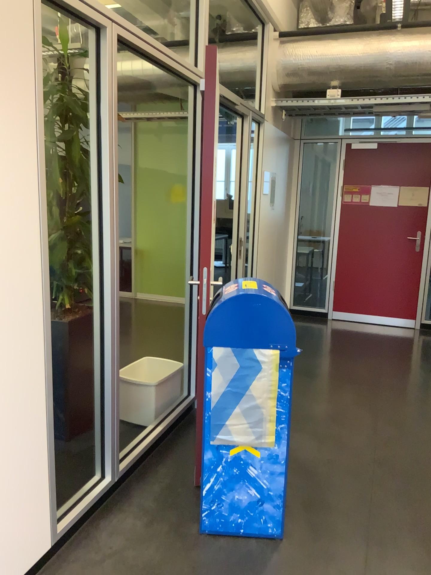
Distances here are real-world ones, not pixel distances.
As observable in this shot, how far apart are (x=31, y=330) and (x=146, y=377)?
3.81 ft

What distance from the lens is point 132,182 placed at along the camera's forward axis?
9.46 ft

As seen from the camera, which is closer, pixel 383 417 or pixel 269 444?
pixel 269 444

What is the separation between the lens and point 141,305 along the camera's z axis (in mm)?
2965

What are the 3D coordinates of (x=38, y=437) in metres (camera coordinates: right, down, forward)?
(-0.64, 0.57, 1.74)

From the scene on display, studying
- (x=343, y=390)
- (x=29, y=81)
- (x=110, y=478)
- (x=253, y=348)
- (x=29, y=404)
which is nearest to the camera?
(x=29, y=81)

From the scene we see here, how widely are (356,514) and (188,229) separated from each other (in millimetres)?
1851

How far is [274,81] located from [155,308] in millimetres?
2615

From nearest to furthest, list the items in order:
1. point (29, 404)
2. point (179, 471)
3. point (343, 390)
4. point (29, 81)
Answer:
point (29, 81), point (29, 404), point (179, 471), point (343, 390)

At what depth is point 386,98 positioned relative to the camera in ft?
13.9

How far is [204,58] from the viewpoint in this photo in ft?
9.95

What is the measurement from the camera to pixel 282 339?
1902 mm

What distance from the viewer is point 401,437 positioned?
2969 millimetres

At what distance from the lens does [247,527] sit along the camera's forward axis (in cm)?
206

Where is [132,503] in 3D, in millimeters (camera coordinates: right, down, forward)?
(-389, 1051, 2270)

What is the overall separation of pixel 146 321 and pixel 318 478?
53.1 inches

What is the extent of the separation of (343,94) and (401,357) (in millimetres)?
2479

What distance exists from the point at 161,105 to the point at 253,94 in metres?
1.71

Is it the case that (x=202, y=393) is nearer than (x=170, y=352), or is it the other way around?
(x=202, y=393)

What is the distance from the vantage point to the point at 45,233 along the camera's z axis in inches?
64.3

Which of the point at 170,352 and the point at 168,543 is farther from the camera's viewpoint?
the point at 170,352

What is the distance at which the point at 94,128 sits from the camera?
98.0 inches

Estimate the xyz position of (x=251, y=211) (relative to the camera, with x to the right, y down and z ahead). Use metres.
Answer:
(0.35, -0.66, 4.50)
